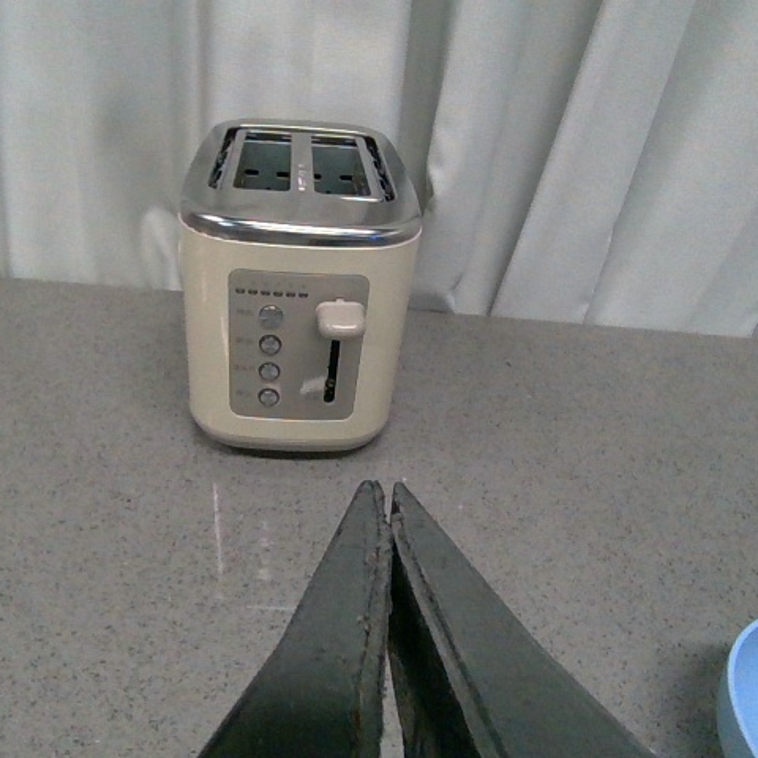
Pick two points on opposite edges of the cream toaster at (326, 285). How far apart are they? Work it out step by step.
True size ≈ 14.1 cm
Edge pixels: (183, 285), (409, 285)
Size in pixels = 409 − 183 = 226 px
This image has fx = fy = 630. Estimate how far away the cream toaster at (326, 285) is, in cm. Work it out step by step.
Depth = focal length × true size ÷ size in pixels = 630 × 14.1 ÷ 226 = 39.3 cm
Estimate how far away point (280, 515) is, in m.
0.42
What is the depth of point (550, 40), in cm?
53.0
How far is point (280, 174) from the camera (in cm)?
44.6
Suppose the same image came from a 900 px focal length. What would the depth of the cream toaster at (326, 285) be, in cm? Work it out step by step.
Depth = focal length × true size ÷ size in pixels = 900 × 14.1 ÷ 226 = 56.2 cm
